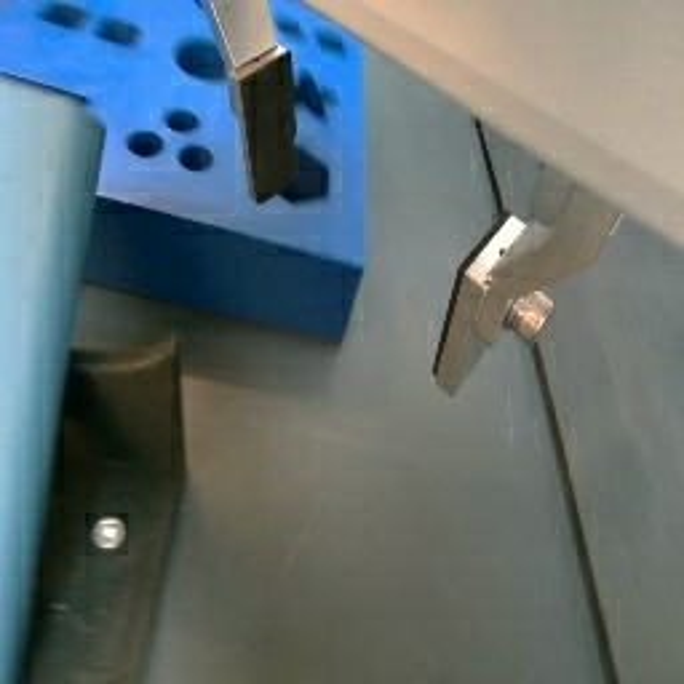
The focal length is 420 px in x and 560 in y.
Prompt: Using depth, how far is point (86, 81) from point (500, 76)? Round it.
Response: Point (500, 76) lies at a distance from point (86, 81) of about 24cm.

Prompt: Camera-to-point (311, 589) range? Round it.
Response: Looking through the camera, point (311, 589) is about 18cm away.

Prompt: Let me know the depth of point (597, 647). Round it.
Response: In this image, the depth of point (597, 647) is roughly 20cm.

Prompt: i need the depth for point (677, 415)
Round it.
Response: The distance between the lens and point (677, 415) is 22cm.

Prompt: From where this photo was taken, how far away is point (158, 191)? Round it.
Response: The scene depth at point (158, 191) is 20cm.

